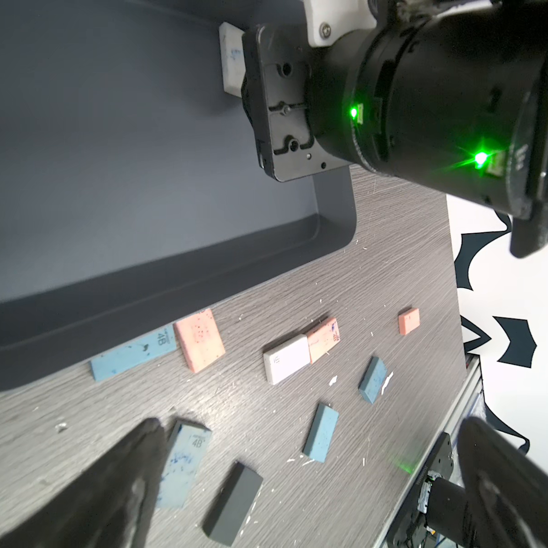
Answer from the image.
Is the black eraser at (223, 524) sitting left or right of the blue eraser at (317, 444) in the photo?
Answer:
Left.
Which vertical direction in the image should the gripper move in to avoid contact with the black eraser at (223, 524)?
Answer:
Up.
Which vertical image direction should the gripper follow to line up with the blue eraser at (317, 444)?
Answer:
Down.
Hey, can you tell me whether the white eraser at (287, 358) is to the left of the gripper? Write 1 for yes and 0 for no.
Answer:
1
